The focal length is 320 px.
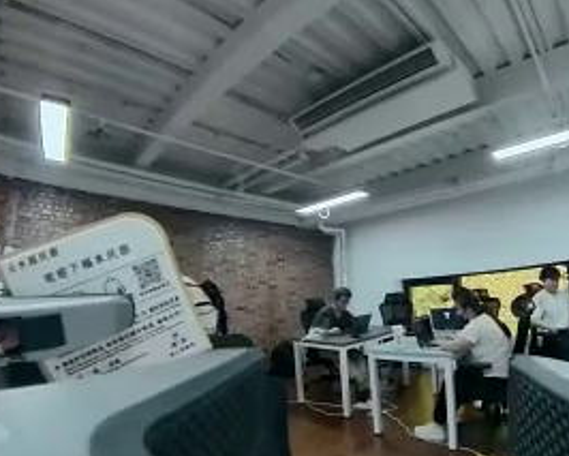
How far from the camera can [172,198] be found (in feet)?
13.644

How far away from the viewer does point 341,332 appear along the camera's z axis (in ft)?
11.754

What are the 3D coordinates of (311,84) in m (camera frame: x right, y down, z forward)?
(0.177, -1.160, 2.501)

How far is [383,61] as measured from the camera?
2125 millimetres

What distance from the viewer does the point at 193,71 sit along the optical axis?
245.4 cm

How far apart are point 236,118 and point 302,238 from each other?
274.1 centimetres

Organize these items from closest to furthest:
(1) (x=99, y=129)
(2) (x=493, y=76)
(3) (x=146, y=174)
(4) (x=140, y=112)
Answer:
(2) (x=493, y=76) < (1) (x=99, y=129) < (4) (x=140, y=112) < (3) (x=146, y=174)

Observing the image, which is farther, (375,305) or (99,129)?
(375,305)

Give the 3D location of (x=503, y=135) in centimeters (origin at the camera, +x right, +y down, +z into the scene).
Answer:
(245.4, -105.2, 301.7)

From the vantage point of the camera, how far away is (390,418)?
2625 millimetres

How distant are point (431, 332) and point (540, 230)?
210.5 centimetres

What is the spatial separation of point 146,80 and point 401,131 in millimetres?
2227

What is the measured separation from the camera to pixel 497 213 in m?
3.500

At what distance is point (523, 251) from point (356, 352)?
7.838 feet

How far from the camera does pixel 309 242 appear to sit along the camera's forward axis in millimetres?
5518

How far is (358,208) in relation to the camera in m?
4.739

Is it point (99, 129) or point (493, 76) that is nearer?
point (493, 76)

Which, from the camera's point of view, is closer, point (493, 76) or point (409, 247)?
point (493, 76)

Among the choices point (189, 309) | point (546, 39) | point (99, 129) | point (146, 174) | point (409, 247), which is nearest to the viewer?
point (189, 309)

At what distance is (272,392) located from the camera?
1.147 meters

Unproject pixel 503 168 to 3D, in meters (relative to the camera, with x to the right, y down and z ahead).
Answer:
(2.401, -0.655, 2.992)

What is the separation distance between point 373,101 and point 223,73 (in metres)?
1.060

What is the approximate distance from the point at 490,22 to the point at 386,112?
996 millimetres
